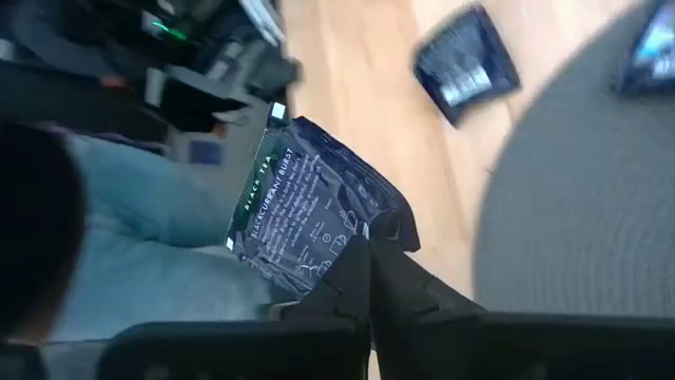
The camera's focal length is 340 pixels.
Taking depth into account, what's the distance between the surface at (517, 225) and the surface at (331, 229)?
A: 6.1 inches
B: 8.6 inches
Answer: A
Taking depth into account, what's the distance between the surface at (403, 107) and the surface at (460, 224)?
A: 4.2 inches
B: 9.1 inches
C: 19.6 inches
Answer: A
Taking depth into account, what's the distance between the surface at (428, 136) and the surface at (672, 92)?
A: 3.3 inches
B: 5.4 inches
Answer: B
What's the distance to the surface at (672, 92) from the camera position?
A: 7.2 inches
B: 4.8 inches
Answer: A
How far does the surface at (428, 136) lie from the point of view of this shot?
A: 1.6 inches
B: 10.6 inches
C: 3.0 inches
D: 5.6 inches
Answer: B
In terms of distance to the camera, which is greater: the surface at (331, 229) or the surface at (460, 224)?
A: the surface at (460, 224)
B: the surface at (331, 229)
Answer: A
For this image, determine the depth of the surface at (403, 107).
A: 11.3 inches
B: 6.0 inches
Answer: A
Quick one: depth of the surface at (517, 225)?
A: 8.7 inches
B: 2.8 inches
C: 4.9 inches
D: 1.6 inches
Answer: A
